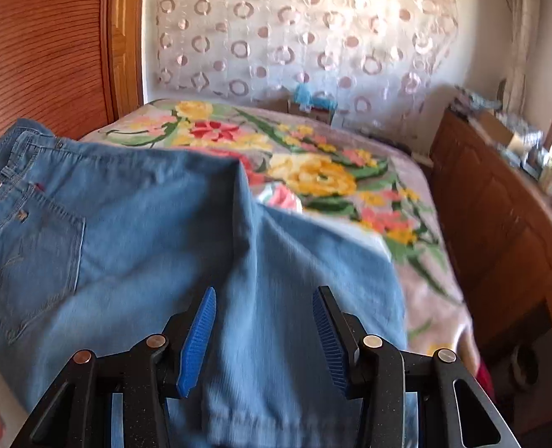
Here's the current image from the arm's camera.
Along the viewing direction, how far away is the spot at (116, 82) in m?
1.01
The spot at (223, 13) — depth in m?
1.45
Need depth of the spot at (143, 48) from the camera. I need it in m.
1.65
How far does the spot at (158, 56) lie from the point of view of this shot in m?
1.69
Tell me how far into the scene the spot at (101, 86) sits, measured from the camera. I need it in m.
0.92
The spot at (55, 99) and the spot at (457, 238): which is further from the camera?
spot at (457, 238)
